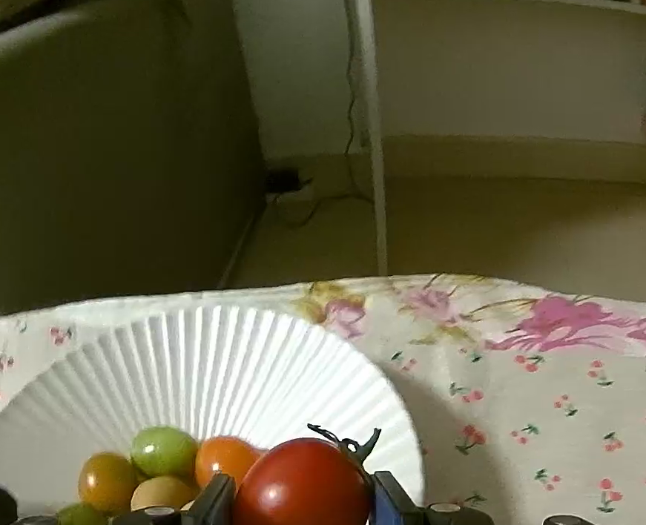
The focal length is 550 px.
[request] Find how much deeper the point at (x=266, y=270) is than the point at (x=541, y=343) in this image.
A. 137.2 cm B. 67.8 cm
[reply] B
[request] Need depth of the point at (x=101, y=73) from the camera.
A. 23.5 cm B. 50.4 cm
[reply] B
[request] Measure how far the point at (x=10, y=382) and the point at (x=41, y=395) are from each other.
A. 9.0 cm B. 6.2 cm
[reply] A
